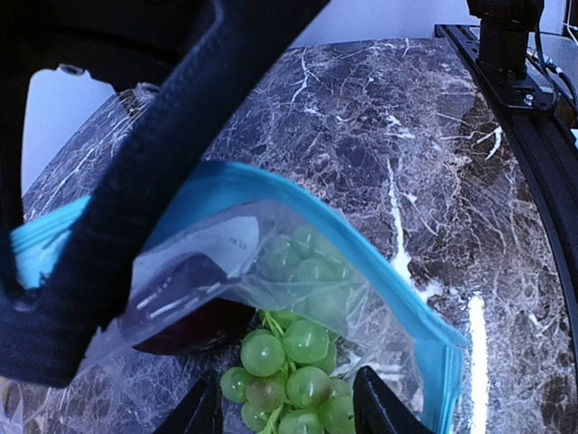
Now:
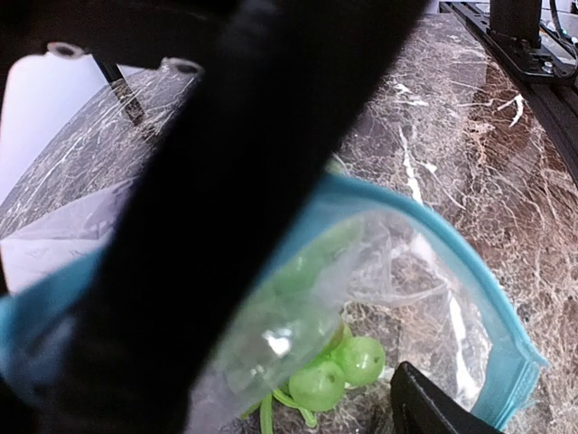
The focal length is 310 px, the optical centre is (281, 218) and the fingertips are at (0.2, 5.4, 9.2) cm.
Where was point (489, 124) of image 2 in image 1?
[468, 157]
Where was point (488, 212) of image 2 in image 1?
[456, 239]
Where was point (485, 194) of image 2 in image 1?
[456, 223]
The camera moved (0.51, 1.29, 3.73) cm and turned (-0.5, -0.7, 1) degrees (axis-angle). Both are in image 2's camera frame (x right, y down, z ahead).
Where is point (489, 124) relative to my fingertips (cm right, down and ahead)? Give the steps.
In image 1: (468, 157)
Lens distortion: too large to triangulate
Estimated depth ≈ 18.5 cm
Right of the camera ≈ 15.3 cm
Down from the camera ≈ -6.9 cm
From the fingertips = (right, down, depth) − fingertips = (15.3, -6.9, 18.5) − (0.2, 5.4, 9.2) = (15.1, -12.3, 9.3) cm
Between the fingers? no
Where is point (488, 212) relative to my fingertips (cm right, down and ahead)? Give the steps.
In image 1: (456, 239)
Lens distortion: too large to triangulate
Estimated depth ≈ 14.4 cm
Right of the camera ≈ 11.3 cm
Down from the camera ≈ -0.3 cm
From the fingertips = (right, down, depth) − fingertips = (11.3, -0.3, 14.4) − (0.2, 5.4, 9.2) = (11.1, -5.7, 5.2) cm
Between the fingers? no
